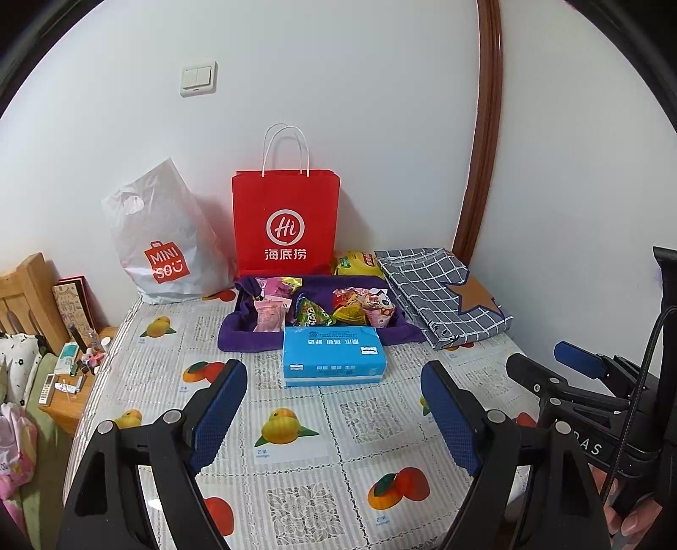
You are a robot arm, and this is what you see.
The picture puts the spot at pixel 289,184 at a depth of 19.6 inches.
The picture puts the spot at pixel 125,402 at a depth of 11.5 inches.
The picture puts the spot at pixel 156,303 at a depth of 20.2 inches.
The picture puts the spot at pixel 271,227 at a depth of 21.4 inches.
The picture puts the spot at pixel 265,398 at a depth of 14.2 inches.
